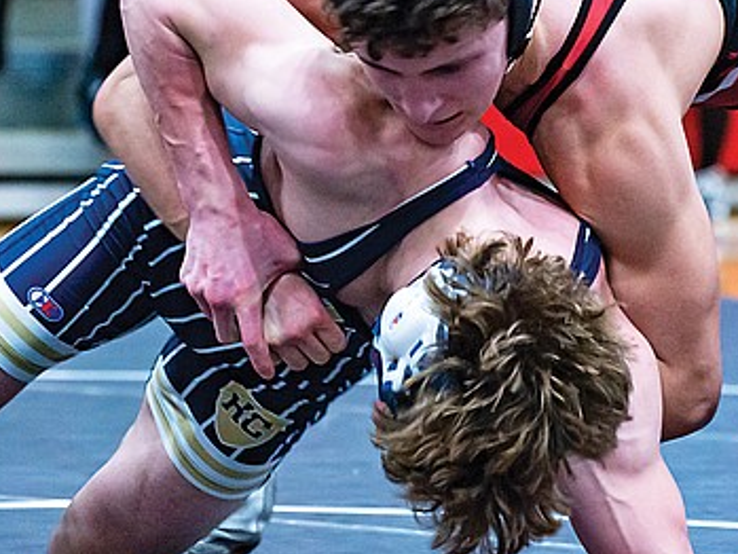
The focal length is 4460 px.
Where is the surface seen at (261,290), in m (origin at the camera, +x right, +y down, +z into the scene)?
(-0.11, 0.01, 4.40)

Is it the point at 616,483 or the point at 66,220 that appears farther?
the point at 66,220

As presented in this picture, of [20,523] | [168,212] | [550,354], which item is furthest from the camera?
[20,523]

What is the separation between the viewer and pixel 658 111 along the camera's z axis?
14.5 feet

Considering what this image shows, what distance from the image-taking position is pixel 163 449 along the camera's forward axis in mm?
4741

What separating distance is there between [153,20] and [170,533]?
2.07 ft

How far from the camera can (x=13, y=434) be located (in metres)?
6.70

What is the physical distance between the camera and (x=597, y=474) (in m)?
4.09

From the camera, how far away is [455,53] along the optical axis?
3.99m

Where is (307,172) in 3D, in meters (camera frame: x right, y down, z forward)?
(-0.06, -0.10, 4.28)

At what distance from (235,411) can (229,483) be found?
0.31ft

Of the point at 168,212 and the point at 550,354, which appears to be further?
the point at 168,212

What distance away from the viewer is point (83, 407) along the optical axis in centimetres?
718

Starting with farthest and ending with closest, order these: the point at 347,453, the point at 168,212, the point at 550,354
the point at 347,453
the point at 168,212
the point at 550,354

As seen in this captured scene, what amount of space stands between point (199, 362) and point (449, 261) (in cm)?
85

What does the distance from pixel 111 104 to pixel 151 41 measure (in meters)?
0.30

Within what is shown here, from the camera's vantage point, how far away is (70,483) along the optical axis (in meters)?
5.99

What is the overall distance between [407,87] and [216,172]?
43 cm

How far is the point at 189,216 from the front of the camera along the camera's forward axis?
4504mm

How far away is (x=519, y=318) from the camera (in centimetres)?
382

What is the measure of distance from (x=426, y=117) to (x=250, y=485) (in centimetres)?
80

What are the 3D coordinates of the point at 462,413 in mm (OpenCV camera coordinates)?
(79, 116, 3779)
